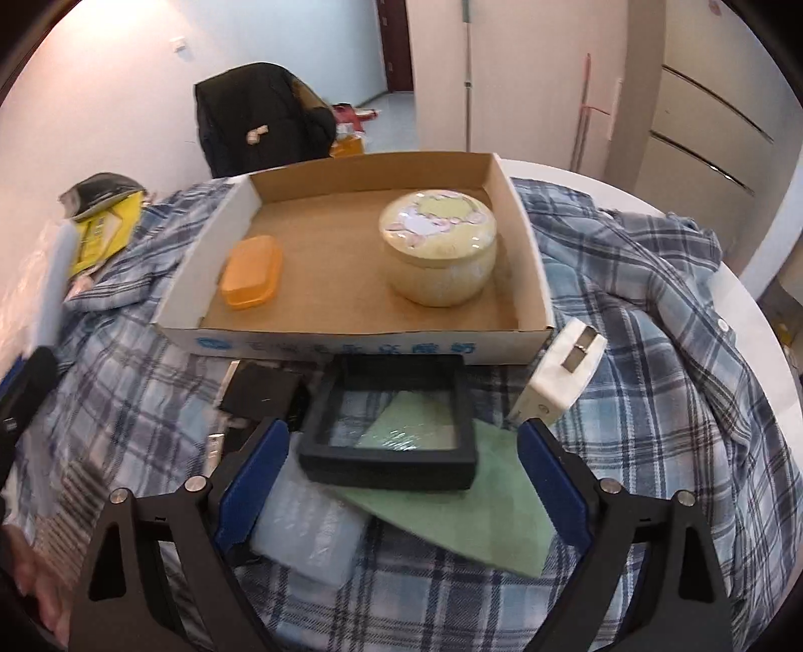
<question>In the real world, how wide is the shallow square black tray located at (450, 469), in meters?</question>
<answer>Approximately 0.068 meters.</answer>
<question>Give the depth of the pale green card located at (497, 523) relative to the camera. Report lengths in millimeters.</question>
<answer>Maybe 100 millimeters.</answer>
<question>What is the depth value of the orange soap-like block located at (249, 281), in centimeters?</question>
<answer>19.6 centimeters.</answer>
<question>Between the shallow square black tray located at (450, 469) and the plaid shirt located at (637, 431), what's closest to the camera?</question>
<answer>The shallow square black tray, it seems.</answer>
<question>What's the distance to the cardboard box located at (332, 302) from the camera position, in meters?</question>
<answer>It's 0.202 meters away.</answer>
